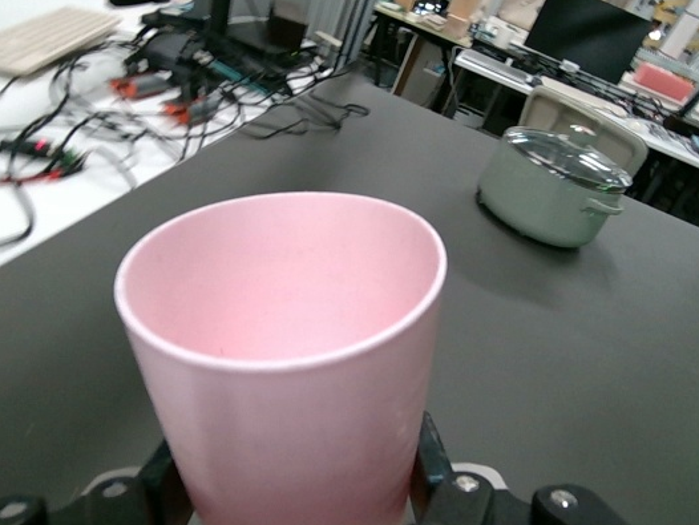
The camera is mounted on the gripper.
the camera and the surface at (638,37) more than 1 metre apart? Yes.
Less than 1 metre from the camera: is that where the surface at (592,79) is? No.
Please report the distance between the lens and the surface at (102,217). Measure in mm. 600 millimetres.
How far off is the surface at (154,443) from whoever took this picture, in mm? 401 millimetres.
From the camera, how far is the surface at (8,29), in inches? 35.8 inches.
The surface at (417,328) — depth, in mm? 96 millimetres.
